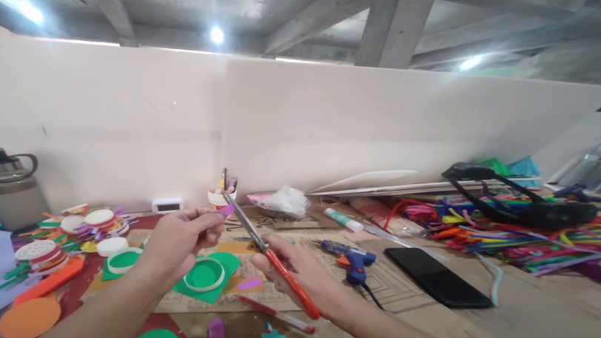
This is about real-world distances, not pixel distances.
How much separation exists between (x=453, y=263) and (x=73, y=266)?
72.6 cm

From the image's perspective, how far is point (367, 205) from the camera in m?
0.778

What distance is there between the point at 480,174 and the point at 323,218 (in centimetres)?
44.5

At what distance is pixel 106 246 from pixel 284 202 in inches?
15.80

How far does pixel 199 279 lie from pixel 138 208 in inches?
14.22

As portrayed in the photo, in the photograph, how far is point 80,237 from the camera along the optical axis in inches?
14.74

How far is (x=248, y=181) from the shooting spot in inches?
25.14

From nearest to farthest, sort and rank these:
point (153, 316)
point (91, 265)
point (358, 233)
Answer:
1. point (153, 316)
2. point (91, 265)
3. point (358, 233)

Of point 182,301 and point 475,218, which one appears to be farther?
point 475,218

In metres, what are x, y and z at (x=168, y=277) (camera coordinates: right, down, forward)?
(-0.128, 0.144, 0.198)

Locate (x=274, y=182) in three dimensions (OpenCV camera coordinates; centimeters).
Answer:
(-7.7, 5.3, 68.5)

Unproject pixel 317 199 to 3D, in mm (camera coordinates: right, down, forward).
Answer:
(52, 133, 807)

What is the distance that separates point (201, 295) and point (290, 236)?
0.259 m

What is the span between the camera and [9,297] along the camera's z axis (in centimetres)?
22.9

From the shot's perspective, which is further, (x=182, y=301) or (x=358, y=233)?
(x=358, y=233)

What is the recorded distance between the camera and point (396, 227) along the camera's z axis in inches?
25.79

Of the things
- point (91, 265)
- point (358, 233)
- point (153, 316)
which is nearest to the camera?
point (153, 316)

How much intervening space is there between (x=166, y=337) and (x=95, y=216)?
339 mm

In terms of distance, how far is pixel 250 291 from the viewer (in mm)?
344

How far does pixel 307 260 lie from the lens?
0.872ft

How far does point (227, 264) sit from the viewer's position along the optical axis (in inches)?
14.69

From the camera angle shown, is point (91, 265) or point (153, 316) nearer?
point (153, 316)

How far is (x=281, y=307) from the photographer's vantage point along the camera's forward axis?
323 mm
